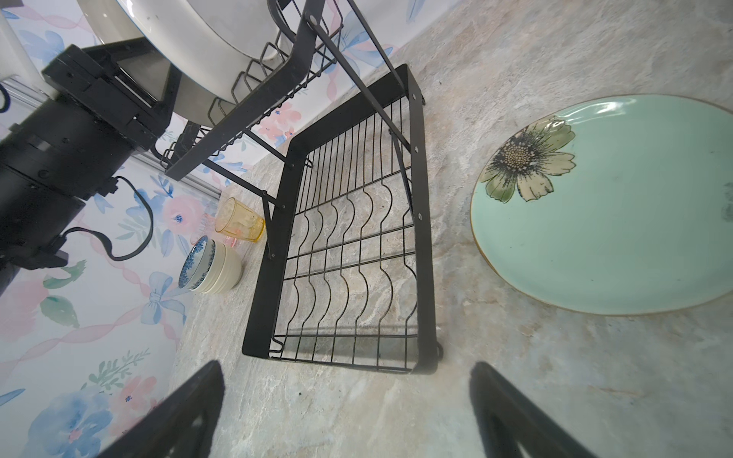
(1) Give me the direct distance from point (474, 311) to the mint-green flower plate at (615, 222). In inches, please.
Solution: 5.7 in
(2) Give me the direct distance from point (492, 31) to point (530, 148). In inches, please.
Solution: 9.2 in
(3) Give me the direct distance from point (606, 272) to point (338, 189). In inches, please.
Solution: 14.5 in
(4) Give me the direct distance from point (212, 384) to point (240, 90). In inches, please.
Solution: 9.0 in
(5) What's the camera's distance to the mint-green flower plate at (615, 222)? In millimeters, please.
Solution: 228 mm
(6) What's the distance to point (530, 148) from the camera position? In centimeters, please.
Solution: 28.8 cm
